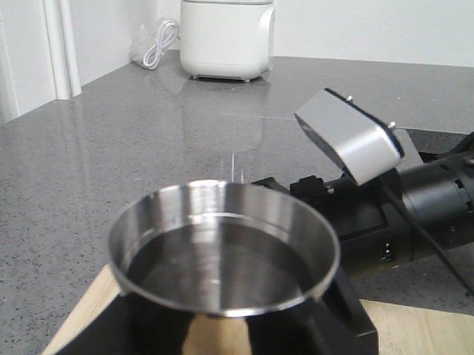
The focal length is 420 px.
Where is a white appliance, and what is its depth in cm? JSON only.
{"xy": [226, 35], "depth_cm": 90.5}
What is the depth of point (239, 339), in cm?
7.2
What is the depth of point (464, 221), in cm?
25.1
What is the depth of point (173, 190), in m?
0.103
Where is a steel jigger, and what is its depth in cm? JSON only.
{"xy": [224, 250], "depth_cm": 10.9}
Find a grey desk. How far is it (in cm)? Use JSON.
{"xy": [45, 207], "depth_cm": 44.9}
